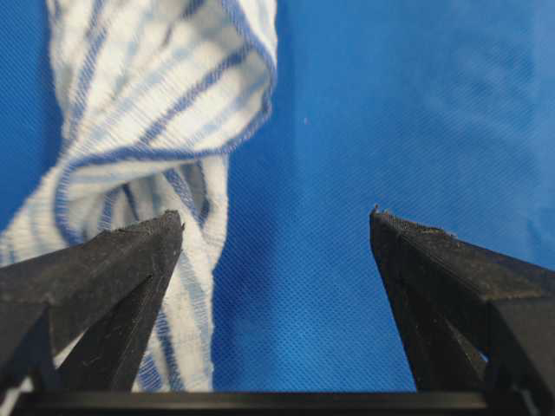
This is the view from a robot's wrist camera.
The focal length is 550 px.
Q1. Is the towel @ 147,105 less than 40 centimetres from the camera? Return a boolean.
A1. True

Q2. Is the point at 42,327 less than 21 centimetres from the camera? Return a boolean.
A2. True

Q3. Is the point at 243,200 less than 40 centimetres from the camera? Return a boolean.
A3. True

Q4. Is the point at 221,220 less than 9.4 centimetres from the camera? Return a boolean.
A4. False

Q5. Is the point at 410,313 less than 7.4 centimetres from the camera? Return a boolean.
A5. False

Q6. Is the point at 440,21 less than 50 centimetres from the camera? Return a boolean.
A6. True

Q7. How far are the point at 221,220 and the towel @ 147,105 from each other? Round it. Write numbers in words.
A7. Five centimetres.

